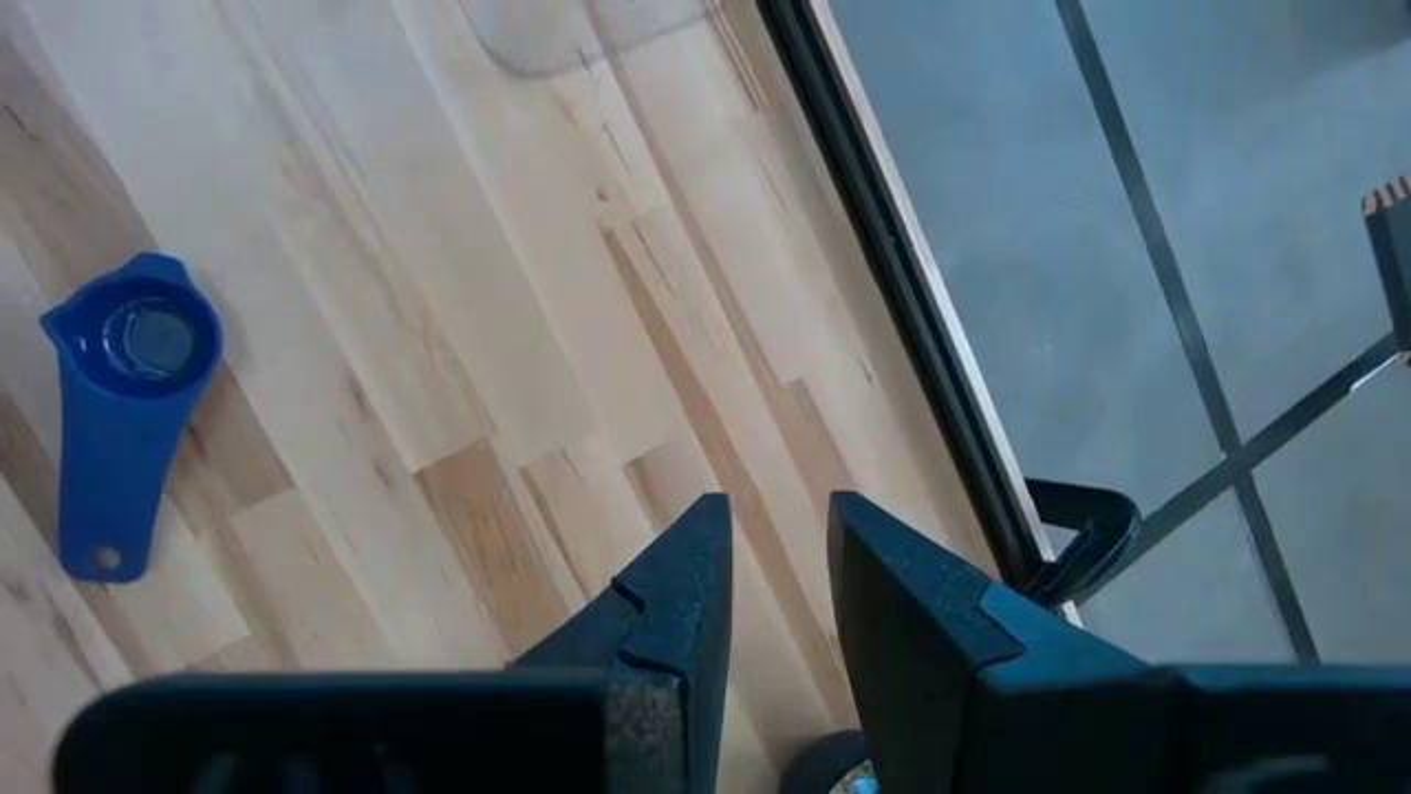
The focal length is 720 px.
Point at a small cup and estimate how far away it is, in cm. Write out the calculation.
Location: (122, 409)
Opposite edges: (126, 262), (149, 564)
Size in the image = √((149 - 126)² + (564 - 262)²) = 303 px
True size ≈ 12.3 cm
Distance = focal length × true size / size in the image = 720 × 12.3 / 303 = 29.2 cm
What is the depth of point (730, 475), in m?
0.394
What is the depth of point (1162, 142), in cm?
174.2
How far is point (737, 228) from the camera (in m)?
0.397
